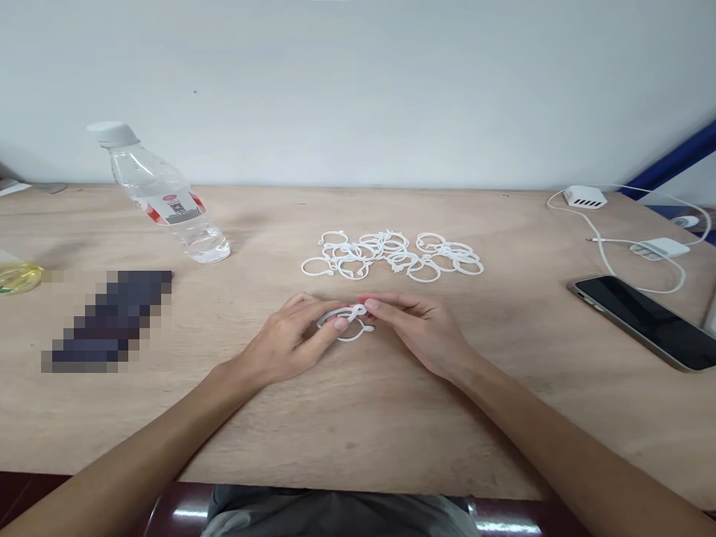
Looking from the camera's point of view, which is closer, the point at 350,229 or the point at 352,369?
the point at 352,369

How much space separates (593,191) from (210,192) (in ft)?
2.748

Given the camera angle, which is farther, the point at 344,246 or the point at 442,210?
the point at 442,210

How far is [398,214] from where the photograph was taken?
18.56 inches

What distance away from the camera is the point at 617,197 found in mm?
585

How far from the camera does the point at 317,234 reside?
0.410 meters

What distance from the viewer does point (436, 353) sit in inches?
8.23

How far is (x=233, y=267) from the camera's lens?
1.112 ft

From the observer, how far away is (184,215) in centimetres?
25.6

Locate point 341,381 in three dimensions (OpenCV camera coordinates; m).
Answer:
(-0.019, 0.156, 0.242)

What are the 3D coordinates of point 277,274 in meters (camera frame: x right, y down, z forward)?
(-0.122, 0.013, 0.335)

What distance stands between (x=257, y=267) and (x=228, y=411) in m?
0.229

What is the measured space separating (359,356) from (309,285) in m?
0.138

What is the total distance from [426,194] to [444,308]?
42.0 centimetres

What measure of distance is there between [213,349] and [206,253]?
0.203 metres

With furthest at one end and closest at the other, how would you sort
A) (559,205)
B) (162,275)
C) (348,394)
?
(559,205) → (162,275) → (348,394)

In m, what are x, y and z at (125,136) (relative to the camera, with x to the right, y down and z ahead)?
(-0.215, -0.162, 0.187)

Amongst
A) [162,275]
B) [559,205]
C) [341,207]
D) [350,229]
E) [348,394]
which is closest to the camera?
[348,394]

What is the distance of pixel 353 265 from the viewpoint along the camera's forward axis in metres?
0.362

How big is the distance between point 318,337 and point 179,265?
0.945 ft

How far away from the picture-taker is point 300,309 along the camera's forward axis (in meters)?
0.225

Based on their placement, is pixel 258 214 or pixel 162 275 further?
pixel 258 214

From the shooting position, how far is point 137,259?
12.85 inches
